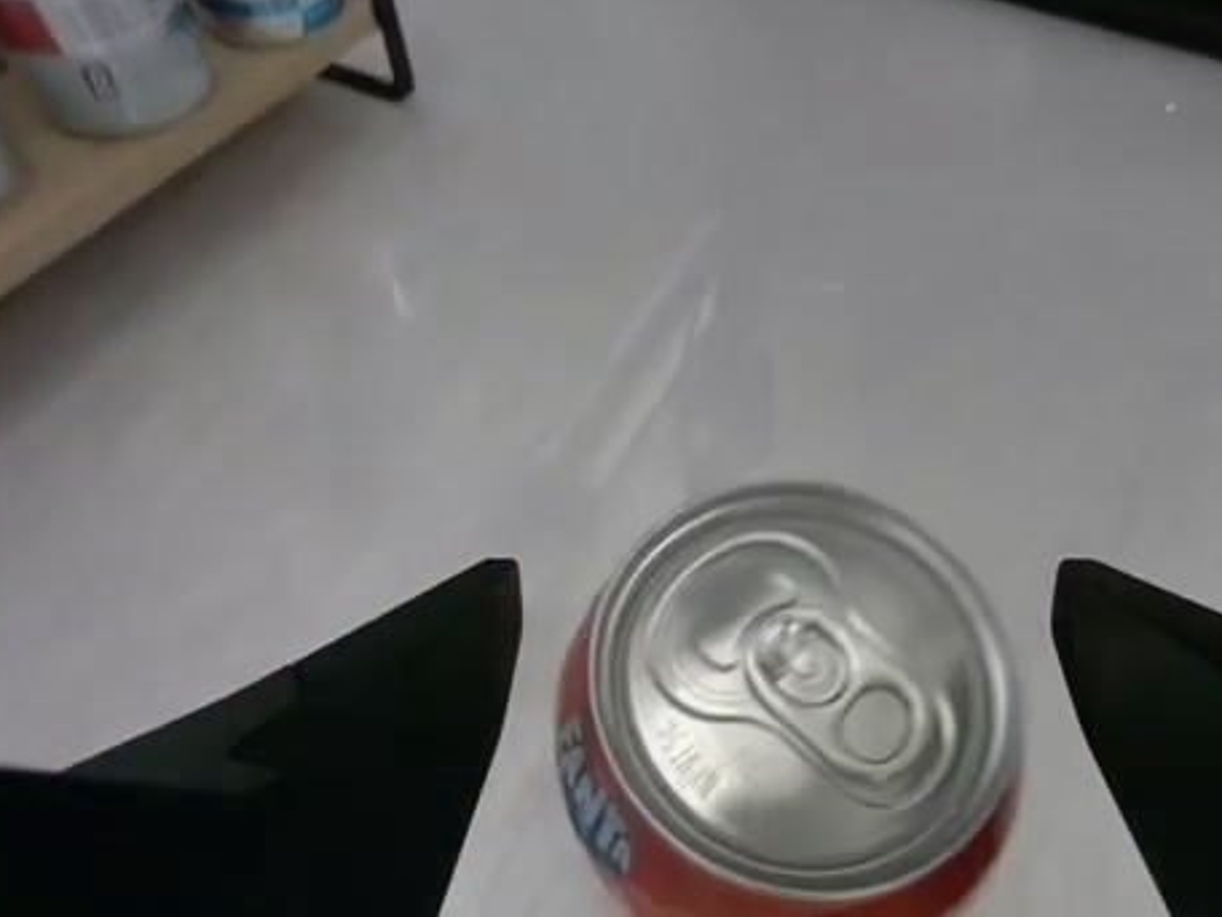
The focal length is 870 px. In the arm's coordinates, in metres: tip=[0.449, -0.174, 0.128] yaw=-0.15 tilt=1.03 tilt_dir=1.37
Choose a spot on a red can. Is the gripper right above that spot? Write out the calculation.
Red can: at (794, 711)
Spot straight below the gripper: (775, 615)
Error right in the picture ~ 0.002 m
Error up in the picture ~ -0.014 m
Picture right, in the arm's axes = (cos(yaw), sin(yaw)) = (cos(-0.15), sin(-0.15)) = (0.989, -0.149)
Picture up, in the arm's axes = (-sin(yaw), cos(yaw)) = (0.149, 0.989)
Move = error right * picture right + error up * picture up = 0.002 * (0.989, -0.149) + (-0.014) * (0.149, 0.989) = (0.000, -0.014) m
New position = tip + move = (0.449, -0.174) + (0.000, -0.014) = (0.449, -0.188) m
Distance to move = sqrt(0.000**2 + (-0.014)**2) = 0.014 m
Lined up (within 0.02 m)? 0.014 < 0.02, so yes
